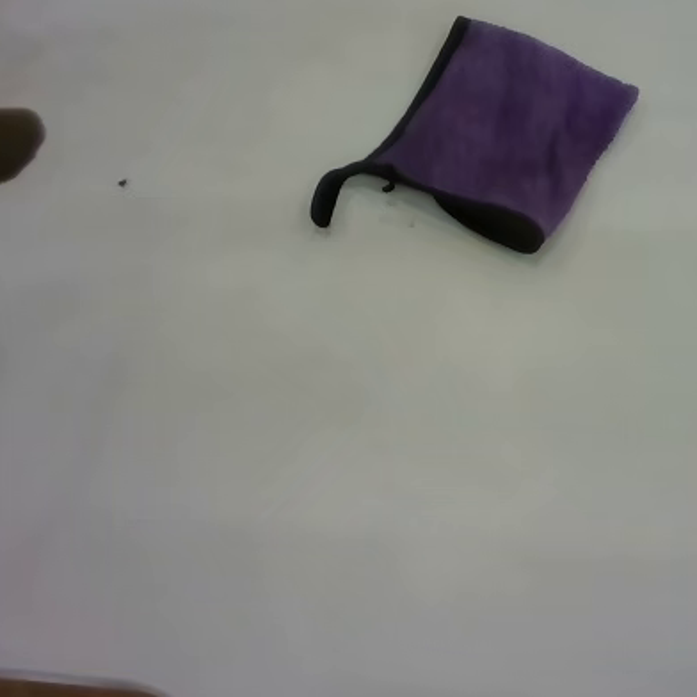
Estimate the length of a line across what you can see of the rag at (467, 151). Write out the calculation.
True size ~ 10.7 cm
Endpoints: (403, 112), (569, 213)
Size in pixels = sqrt((569 - 403)**2 + (213 - 112)**2) = 194 px
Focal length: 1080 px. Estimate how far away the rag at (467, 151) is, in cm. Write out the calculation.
Distance from the camera = focal length * true size / size in pixels = 1080 * 10.7 / 194 = 59.6 cm
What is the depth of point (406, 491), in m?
0.483
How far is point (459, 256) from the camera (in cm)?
54.4
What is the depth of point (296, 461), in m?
0.489
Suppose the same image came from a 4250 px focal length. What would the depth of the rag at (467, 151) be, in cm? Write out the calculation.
Distance from the camera = focal length * true size / size in pixels = 4250 * 10.7 / 194 = 234.4 cm
